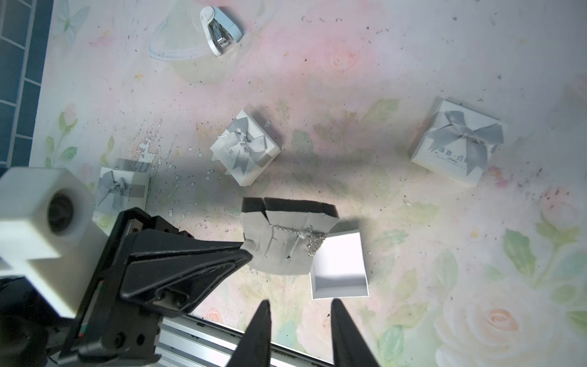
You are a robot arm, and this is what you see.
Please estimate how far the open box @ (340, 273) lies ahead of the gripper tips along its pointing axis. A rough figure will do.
15 centimeters.
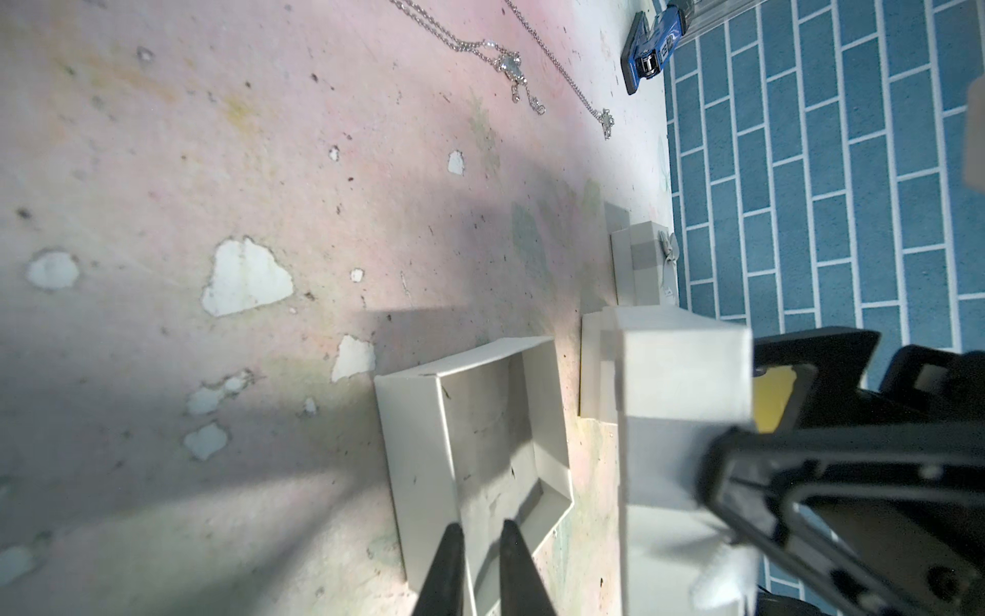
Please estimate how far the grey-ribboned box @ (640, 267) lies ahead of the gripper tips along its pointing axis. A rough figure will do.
22 centimeters.
